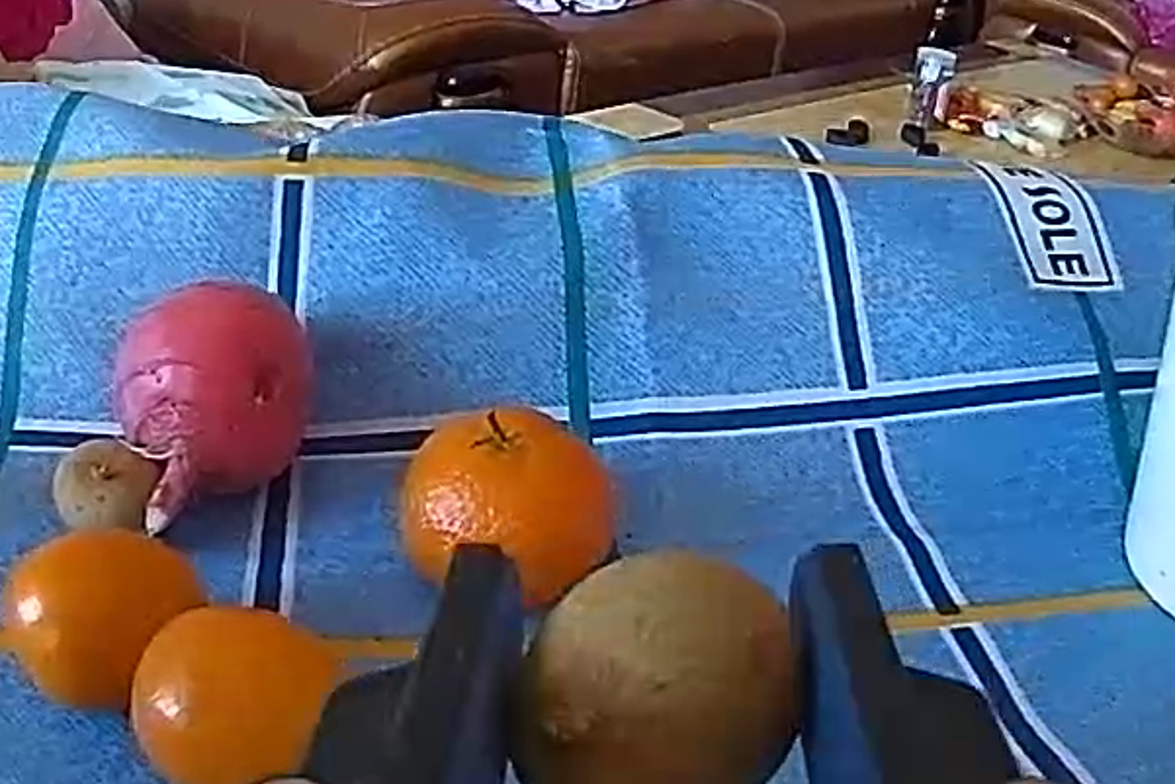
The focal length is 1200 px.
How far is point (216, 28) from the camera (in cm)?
220.5
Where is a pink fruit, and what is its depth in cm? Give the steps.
Pixel: (214, 376)
Endpoints: (183, 287), (243, 488)
Size in the image = sqrt((243 - 183)^2 + (488 - 287)^2) = 210 px
True size ≈ 4.9 cm
Depth = focal length * true size / size in the image = 1200 * 4.9 / 210 = 28.0 cm
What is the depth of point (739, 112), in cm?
177.6
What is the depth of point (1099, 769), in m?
0.220
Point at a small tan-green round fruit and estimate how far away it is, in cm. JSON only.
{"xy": [657, 695], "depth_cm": 10.0}
